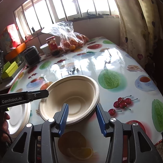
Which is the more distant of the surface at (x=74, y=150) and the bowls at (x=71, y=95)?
the bowls at (x=71, y=95)
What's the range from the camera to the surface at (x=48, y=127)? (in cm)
6.2 centimetres
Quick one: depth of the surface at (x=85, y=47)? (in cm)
49.5 centimetres
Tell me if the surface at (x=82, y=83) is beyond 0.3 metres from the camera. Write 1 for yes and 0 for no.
0
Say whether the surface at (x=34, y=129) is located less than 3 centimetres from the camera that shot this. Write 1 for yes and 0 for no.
0
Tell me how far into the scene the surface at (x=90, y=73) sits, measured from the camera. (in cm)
27.6 centimetres
